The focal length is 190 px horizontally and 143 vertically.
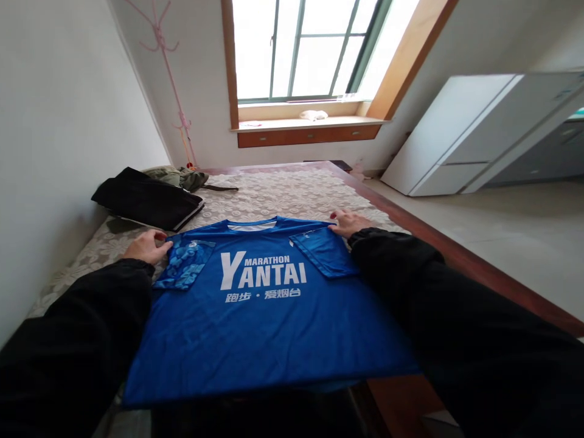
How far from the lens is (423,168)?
2237 mm

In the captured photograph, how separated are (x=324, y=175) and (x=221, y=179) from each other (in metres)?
0.48

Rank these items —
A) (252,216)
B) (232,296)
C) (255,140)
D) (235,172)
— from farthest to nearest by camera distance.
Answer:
(255,140)
(235,172)
(252,216)
(232,296)

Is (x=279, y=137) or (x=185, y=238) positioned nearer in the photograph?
(x=185, y=238)

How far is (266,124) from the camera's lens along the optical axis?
1.87 meters

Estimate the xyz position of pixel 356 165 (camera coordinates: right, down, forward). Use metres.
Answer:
(0.734, -0.863, 2.604)

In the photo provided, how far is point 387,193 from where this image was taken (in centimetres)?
270.7

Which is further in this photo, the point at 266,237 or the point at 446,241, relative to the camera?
the point at 446,241

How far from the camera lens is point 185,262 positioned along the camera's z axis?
1.387ft

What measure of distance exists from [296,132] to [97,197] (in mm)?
2047

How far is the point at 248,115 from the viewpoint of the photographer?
71.12 inches

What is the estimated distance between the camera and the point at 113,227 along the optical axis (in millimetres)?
475

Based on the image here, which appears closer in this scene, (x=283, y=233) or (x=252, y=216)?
(x=283, y=233)

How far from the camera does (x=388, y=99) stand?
203.5 cm

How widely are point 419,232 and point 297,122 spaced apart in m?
1.94

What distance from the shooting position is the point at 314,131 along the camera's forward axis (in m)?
2.08

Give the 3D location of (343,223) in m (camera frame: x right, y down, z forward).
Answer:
(0.122, 0.017, 0.546)

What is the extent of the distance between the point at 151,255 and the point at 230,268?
18.5cm

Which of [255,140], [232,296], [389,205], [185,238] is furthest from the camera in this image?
[255,140]

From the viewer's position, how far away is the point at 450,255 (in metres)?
0.60

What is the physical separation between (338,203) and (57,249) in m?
0.87

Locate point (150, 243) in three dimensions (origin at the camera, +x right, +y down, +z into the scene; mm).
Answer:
(-325, 76, 373)

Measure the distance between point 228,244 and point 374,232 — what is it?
0.35m
